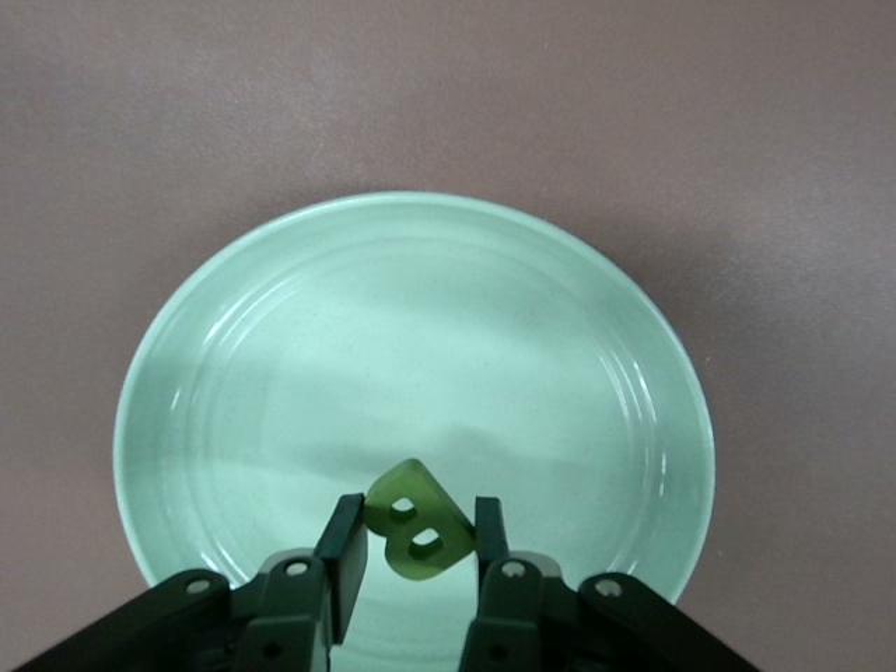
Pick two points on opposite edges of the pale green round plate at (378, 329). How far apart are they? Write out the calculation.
True size ≈ 18.2 cm
Edges: (125, 383), (703, 400)
Size in the image = √((703 - 125)² + (400 - 383)²) = 578 px
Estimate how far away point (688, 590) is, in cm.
22.0
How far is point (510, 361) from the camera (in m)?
0.192
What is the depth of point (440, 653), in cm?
22.0
